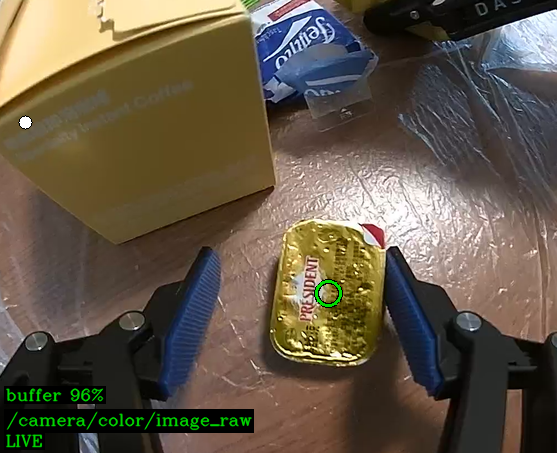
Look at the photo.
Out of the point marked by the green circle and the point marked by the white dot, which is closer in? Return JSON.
{"estimate": "point marked by the white dot"}
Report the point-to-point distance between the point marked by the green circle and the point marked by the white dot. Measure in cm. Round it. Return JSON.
{"estimate_cm": 10}
